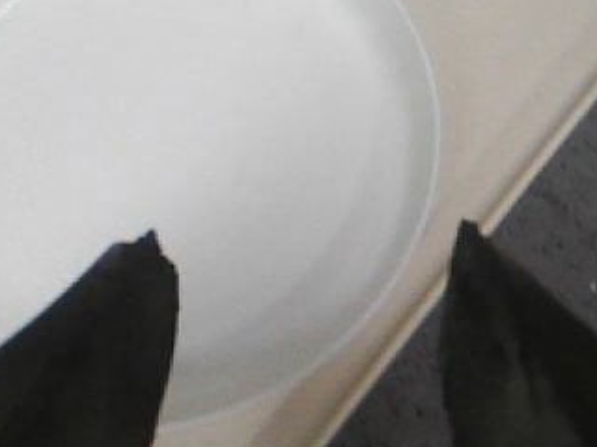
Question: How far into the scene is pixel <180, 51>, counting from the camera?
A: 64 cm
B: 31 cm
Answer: B

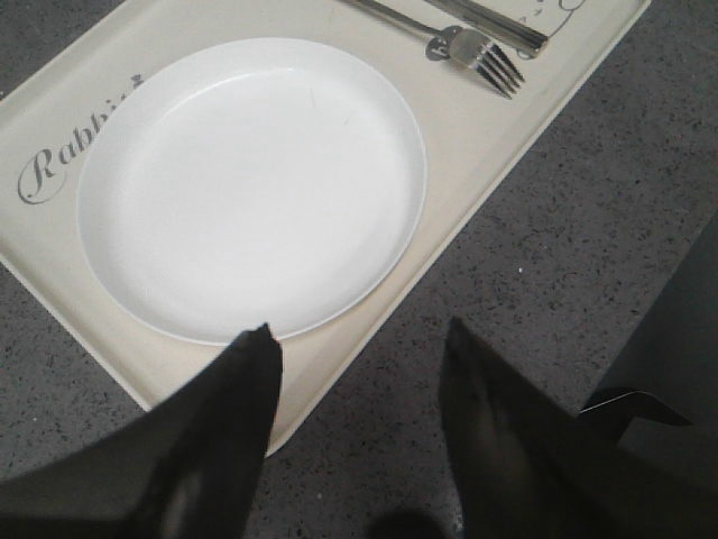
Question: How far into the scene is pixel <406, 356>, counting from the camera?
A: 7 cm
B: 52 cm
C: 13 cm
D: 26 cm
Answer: D

